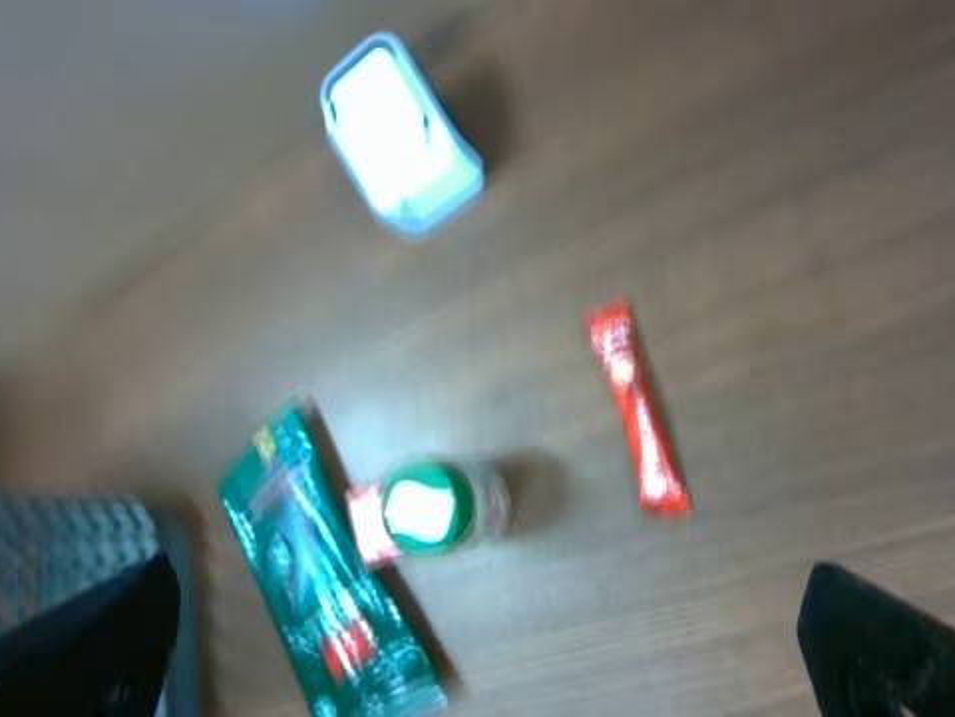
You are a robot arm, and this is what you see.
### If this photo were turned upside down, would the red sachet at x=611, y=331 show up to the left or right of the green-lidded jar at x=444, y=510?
left

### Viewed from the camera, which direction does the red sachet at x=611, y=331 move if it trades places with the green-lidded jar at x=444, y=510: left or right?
left

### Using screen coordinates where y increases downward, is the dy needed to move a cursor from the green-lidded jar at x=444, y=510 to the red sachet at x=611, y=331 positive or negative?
negative

